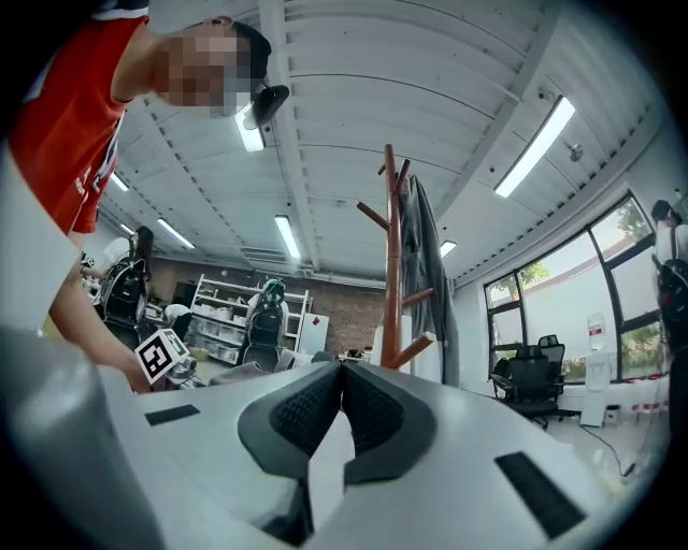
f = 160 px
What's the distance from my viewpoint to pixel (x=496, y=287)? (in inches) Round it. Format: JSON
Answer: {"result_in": 113}
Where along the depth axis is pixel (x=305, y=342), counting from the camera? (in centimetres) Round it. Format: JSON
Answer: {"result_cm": 319}
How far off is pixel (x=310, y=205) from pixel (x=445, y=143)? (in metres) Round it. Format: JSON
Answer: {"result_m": 1.93}
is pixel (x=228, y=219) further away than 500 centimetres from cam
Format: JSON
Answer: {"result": false}
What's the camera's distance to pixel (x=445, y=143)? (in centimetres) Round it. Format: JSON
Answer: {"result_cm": 122}
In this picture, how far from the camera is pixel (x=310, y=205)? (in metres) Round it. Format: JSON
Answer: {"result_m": 2.34}
